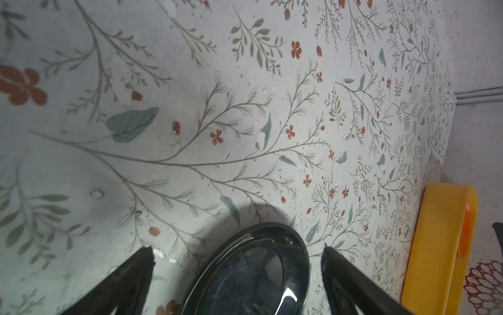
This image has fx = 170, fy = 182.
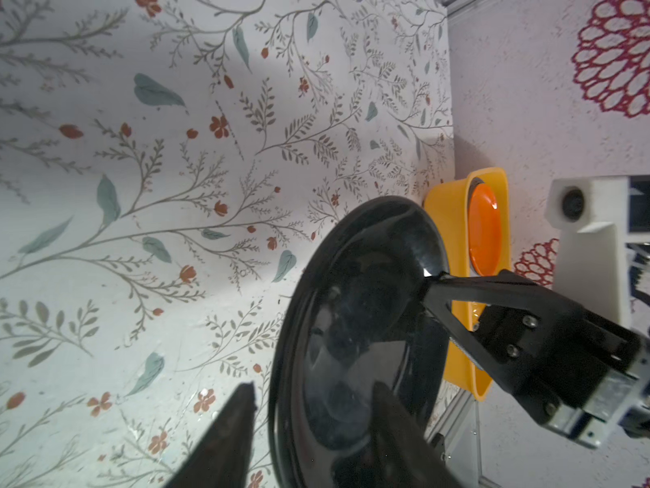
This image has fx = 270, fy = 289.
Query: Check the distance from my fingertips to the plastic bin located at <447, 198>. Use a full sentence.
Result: The gap between the jaw tips and the plastic bin located at <447, 198> is about 39.8 cm.
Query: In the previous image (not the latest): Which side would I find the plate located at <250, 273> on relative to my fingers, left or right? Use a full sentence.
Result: Relative to the gripper, the plate located at <250, 273> is on the right.
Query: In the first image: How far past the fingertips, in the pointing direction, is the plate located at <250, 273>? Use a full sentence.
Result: Projected onto the approach axis, the distance from the fingertips to the plate located at <250, 273> comes to 3.9 cm.
